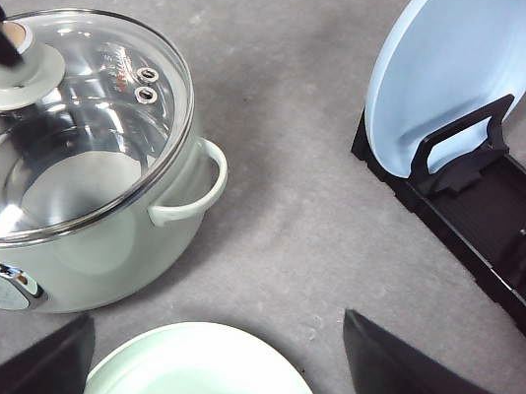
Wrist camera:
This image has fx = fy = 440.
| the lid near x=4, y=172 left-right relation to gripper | left |
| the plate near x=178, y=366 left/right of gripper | left |
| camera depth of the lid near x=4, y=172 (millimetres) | 430 |
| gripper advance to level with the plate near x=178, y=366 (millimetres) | 187 |
